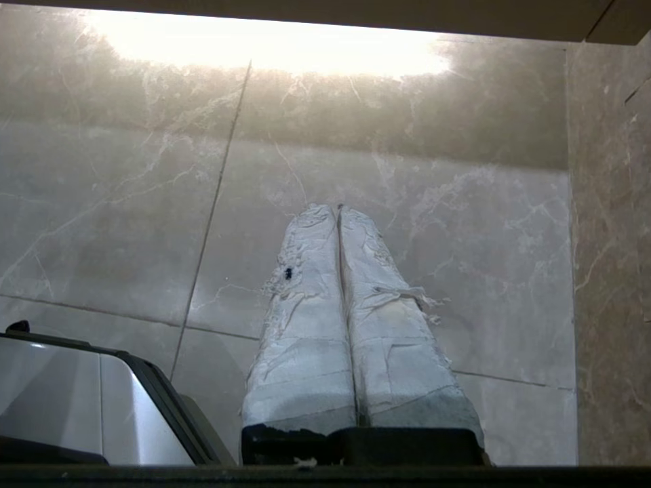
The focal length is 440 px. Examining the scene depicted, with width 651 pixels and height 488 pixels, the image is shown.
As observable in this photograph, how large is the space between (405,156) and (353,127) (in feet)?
0.333

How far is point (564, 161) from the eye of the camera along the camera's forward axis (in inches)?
28.63

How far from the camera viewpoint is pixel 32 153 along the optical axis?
2.481 ft

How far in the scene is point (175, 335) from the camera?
2.105ft

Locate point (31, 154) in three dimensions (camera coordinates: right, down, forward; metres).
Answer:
(-0.533, -0.162, 0.755)

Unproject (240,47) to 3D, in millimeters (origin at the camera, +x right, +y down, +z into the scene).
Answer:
(-162, -371, 816)

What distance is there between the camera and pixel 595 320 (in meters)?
0.593

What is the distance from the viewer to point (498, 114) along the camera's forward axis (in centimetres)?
75.9

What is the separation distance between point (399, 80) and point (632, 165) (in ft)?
1.247

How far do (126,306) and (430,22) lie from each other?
0.588 meters

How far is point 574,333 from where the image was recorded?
63.2 centimetres

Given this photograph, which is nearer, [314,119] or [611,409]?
[611,409]

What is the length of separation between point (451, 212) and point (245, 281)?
340 mm

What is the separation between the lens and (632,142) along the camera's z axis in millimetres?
573

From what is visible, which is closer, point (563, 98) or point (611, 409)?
point (611, 409)

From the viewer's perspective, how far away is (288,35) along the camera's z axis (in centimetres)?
82.2

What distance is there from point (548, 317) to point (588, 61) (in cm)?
41.2

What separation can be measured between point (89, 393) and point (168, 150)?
0.471 m

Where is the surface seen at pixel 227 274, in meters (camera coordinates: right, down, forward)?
(-0.153, 0.047, 0.671)

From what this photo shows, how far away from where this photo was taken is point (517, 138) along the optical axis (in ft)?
2.436
